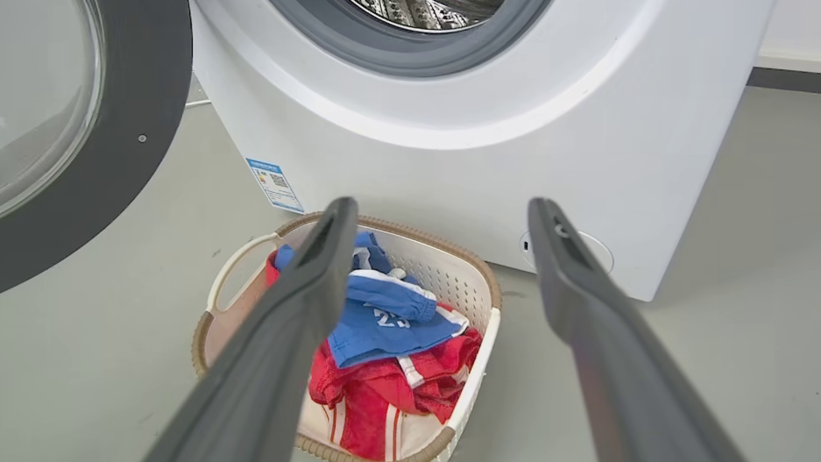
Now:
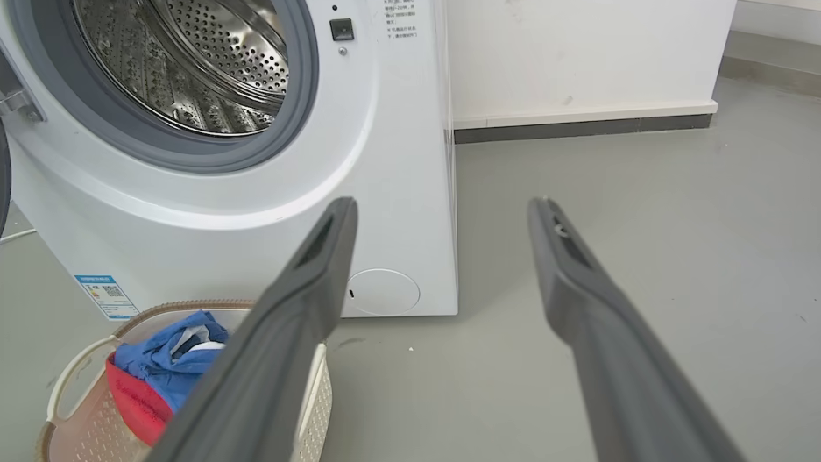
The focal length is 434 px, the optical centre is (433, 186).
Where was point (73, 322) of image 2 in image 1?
[240, 200]
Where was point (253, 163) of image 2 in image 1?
[453, 70]
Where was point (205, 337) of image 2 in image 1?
[365, 261]
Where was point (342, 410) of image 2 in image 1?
[493, 372]
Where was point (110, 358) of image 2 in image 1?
[271, 258]
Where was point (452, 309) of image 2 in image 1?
[648, 293]
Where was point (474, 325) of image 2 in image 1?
[666, 317]
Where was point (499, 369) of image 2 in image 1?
[696, 383]
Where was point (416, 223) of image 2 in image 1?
[646, 185]
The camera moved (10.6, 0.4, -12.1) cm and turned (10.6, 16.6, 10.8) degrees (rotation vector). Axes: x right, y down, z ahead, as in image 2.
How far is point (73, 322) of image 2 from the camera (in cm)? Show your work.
Match in image 1: (240, 200)
Lens distortion: too large to triangulate
Depth by eye ≈ 78.8 cm
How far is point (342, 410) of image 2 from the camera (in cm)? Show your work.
Match in image 1: (493, 372)
Lens distortion: small
Without the rotation = (493, 372) rotated by (-10.6, -16.6, -10.8) degrees = (412, 470)
Disparity in x = 412 - 342 = 70 px
Pixels from centre = 412 - 433 = -21 px
Depth = (focal length · move right - pixels from centre · move ahead) / disparity = (434 · 10.6 - (-21) · (-12.1)) / 70 = (4600.4 - 254.1) / 70 = 4346.3 / 70 = 62.1 cm
